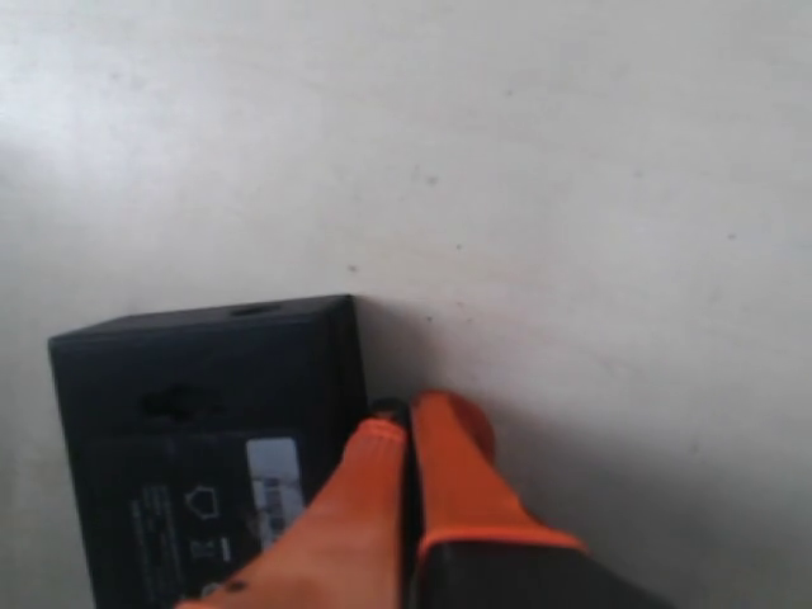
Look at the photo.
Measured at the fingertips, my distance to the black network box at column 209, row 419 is 3.9 cm.
